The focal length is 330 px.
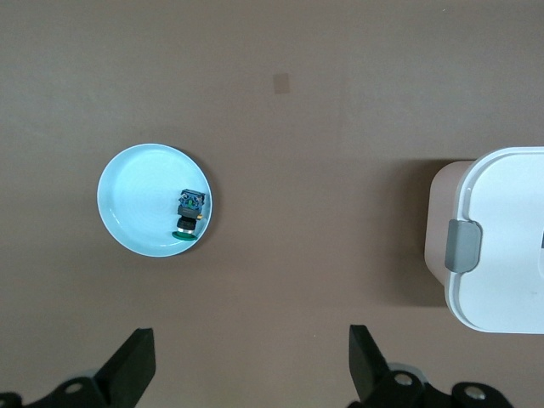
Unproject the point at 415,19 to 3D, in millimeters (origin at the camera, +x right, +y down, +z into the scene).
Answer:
(211, -283, 490)

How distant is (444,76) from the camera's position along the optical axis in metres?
0.504

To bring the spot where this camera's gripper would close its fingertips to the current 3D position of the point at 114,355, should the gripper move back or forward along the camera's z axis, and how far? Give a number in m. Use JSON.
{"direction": "back", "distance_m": 0.041}

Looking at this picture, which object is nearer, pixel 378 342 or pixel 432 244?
pixel 432 244

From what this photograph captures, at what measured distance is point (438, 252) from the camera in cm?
45.7

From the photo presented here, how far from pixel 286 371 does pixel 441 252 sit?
0.352 m

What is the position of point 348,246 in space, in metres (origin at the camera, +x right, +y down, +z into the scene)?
(0.123, 0.065, 0.554)

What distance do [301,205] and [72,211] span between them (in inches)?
15.12

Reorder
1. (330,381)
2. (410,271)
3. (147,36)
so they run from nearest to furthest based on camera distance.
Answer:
(147,36) → (410,271) → (330,381)

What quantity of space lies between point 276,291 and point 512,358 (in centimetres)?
44.2

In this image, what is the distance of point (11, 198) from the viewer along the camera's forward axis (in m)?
0.548

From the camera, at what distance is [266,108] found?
1.693 ft

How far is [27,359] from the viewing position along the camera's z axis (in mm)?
602

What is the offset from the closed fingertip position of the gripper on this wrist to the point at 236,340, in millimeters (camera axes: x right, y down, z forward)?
(-58, 176, 425)

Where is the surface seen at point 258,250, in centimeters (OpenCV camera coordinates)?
(-2.7, 7.2, 55.8)

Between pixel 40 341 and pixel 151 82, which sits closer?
pixel 151 82

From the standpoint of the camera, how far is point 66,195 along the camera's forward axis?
546 millimetres

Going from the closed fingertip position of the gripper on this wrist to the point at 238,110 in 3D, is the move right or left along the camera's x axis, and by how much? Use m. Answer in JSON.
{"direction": "left", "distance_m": 0.047}

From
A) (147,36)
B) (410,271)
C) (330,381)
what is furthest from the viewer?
(330,381)

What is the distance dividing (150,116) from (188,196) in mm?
142

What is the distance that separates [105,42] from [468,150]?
1.947 ft

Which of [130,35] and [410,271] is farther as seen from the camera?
[410,271]

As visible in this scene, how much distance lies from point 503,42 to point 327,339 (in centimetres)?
55.4

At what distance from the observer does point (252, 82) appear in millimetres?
509

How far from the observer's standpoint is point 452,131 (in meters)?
0.519

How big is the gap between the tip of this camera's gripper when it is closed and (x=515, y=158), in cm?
37.2

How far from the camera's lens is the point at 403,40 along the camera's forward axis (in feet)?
1.626
